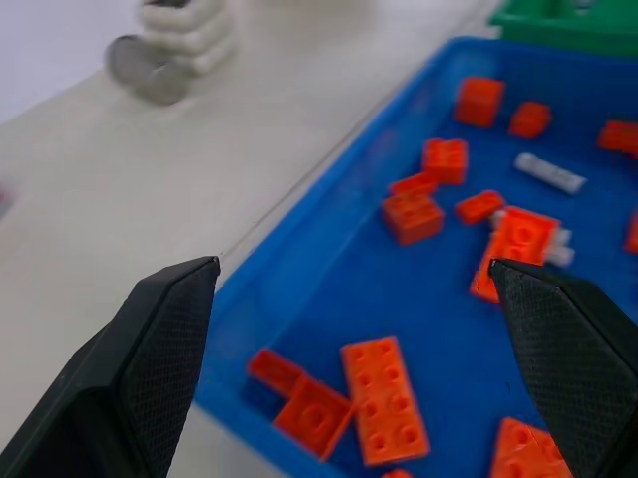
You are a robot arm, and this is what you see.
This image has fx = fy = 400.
- Camera-to-spot at pixel [364, 159] range in m?
- ~0.259 m
- Estimate, in the real 3D scene, the distance from the spot at pixel [485, 237] to the spot at pixel [126, 112]. In m, please.
- ~0.401 m
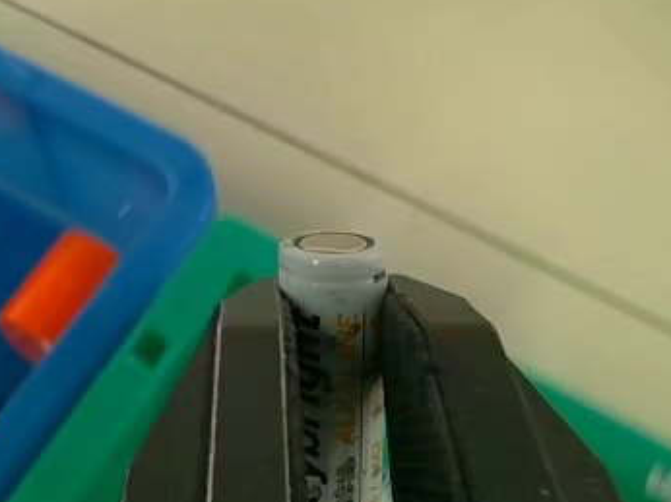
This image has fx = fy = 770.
- Camera-to-spot at pixel [146, 144] range in m?
- ~0.189 m
- Estimate, in the real 3D scene, the distance from the spot at pixel [202, 119] to the spot at pixel [152, 485]. In m, please.
- ~0.212 m
